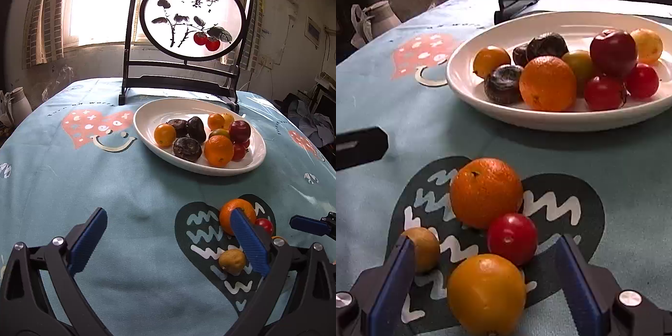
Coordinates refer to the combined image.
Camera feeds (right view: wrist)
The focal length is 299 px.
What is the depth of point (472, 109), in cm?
28.1
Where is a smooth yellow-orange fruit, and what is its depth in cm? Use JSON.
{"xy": [487, 296], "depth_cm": 12.0}
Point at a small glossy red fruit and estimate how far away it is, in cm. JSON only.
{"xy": [512, 238], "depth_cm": 14.7}
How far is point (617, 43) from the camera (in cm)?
19.5
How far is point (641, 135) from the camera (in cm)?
20.6
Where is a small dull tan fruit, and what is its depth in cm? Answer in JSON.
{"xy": [425, 248], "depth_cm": 16.2}
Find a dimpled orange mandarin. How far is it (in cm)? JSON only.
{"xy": [487, 192], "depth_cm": 16.5}
